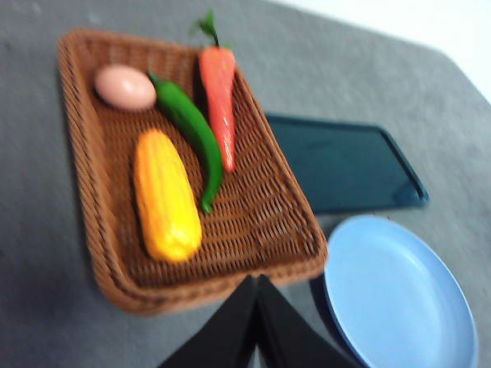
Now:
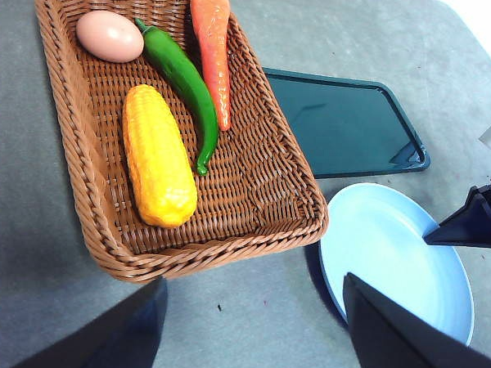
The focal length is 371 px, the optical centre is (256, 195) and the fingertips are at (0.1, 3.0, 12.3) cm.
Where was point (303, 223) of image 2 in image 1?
[303, 259]
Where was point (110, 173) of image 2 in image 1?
[120, 212]
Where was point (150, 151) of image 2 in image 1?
[158, 192]
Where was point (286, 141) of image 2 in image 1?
[286, 180]
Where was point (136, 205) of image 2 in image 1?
[143, 242]
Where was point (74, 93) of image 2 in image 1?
[91, 140]
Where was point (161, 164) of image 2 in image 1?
[168, 204]
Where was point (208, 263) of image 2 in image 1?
[210, 297]
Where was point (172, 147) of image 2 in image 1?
[179, 188]
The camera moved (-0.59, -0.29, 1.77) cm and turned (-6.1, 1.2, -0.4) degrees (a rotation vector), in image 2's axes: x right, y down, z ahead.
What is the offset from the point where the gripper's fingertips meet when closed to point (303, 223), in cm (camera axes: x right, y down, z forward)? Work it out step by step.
In image 1: (303, 259)
Lens distortion: small, but the parallax is too slight for a reliable depth
Depth ≈ 32.1 cm
Right of the camera = (x - centre x) × depth / focal length = (303 - 256) × 32.1 / 371 = 4.1 cm
Down from the camera = (y - centre y) × depth / focal length = (223 - 195) × 32.1 / 371 = 2.4 cm
From the fingertips = (right, down, depth) - fingertips = (4.1, 2.4, 32.1) - (0.1, 3.0, 12.3) = (4.0, -0.6, 19.8) cm
Is that point where the fingertips would close? no
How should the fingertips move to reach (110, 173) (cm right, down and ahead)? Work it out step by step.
In image 1: (120, 212)
Lens distortion: small
With the camera's turn undone = (120, 212) rotated by (6.1, -1.2, 0.4) degrees = (111, 171)
Parallax in y = 171 - 173 = -2 px, too small to triangulate
Depth ≈ 32.1 cm
Right of the camera = (x - centre x) × depth / focal length = (110 - 256) × 32.1 / 371 = -12.6 cm
Down from the camera = (y - centre y) × depth / focal length = (173 - 195) × 32.1 / 371 = -1.9 cm
From the fingertips = (right, down, depth) - fingertips = (-12.6, -1.9, 32.1) - (0.1, 3.0, 12.3) = (-12.7, -4.9, 19.8) cm
Is that point where the fingertips would close? no
